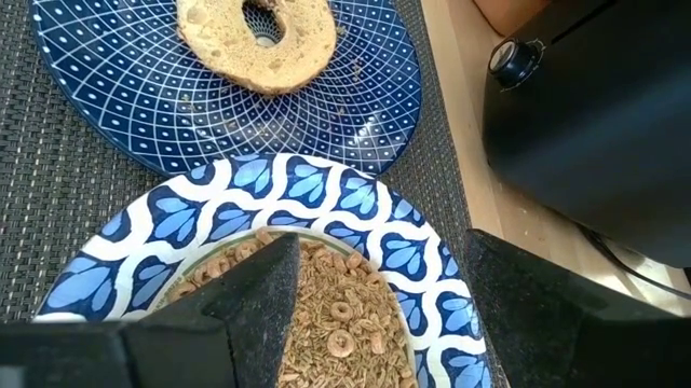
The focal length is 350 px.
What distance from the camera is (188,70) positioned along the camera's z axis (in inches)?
7.37

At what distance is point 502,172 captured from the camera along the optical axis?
269 millimetres

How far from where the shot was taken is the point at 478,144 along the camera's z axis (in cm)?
28.6

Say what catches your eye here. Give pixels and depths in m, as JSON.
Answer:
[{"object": "blue-and-white bowl", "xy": [270, 205], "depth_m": 0.166}]

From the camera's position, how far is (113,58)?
17.0 centimetres

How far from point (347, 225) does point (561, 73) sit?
17.2 centimetres

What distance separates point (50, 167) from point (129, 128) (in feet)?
0.128

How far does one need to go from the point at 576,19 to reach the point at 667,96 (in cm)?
8.3

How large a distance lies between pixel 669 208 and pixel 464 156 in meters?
0.137

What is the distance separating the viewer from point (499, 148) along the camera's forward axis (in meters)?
0.264

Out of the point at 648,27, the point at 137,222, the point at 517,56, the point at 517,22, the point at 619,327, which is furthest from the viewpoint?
the point at 517,22

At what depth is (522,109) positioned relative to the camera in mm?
247

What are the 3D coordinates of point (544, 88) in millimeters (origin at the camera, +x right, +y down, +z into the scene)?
(133, -69, 233)

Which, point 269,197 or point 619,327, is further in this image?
point 269,197

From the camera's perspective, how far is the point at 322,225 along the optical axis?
0.607 feet

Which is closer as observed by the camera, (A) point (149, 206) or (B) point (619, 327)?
(B) point (619, 327)

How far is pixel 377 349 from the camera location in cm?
16.0

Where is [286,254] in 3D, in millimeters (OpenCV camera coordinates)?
(-15, 16, 89)
